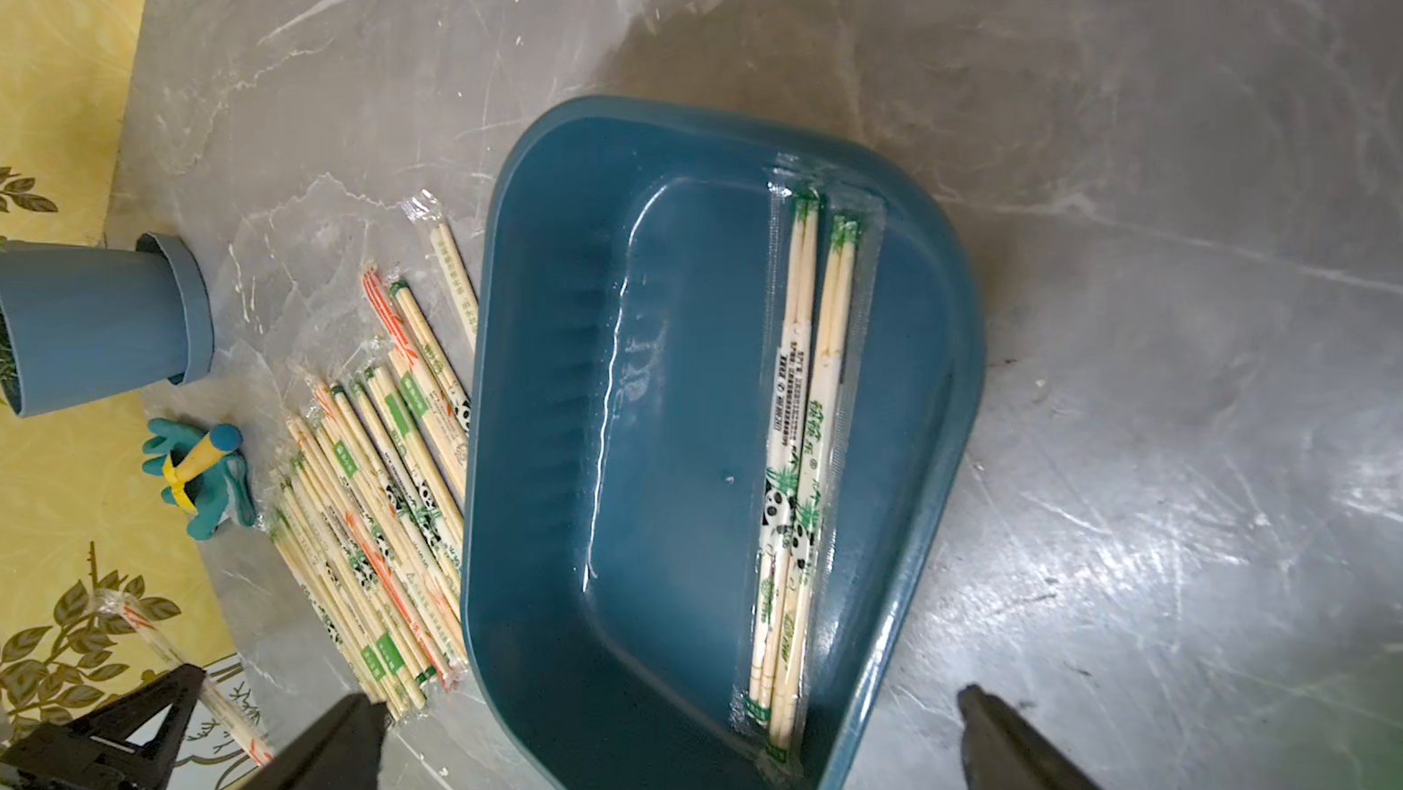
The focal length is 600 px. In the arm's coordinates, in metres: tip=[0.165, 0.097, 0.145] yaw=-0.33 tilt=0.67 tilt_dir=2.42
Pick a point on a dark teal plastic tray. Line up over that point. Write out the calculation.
Dark teal plastic tray: at (623, 340)
Where the gripper would land: (895, 464)
Error right in the picture ≈ -0.114 m
Error up in the picture ≈ 0.030 m
Picture right, in the arm's axes = (cos(yaw), sin(yaw)) = (cos(-0.33), sin(-0.33)) = (0.946, -0.324)
Picture up, in the arm's axes = (-sin(yaw), cos(yaw)) = (0.324, 0.946)
Move = error right × picture right + error up × picture up = -0.114 × (0.946, -0.324) + 0.030 × (0.324, 0.946) = (-0.098, 0.065) m
New position = tip + move = (0.165, 0.097) + (-0.098, 0.065) = (0.067, 0.162) m
Length of the move = √((-0.098)² + 0.065²) = 0.118 m
Lined up before moving (within 0.02 m)? 0.118 ≥ 0.02, so no
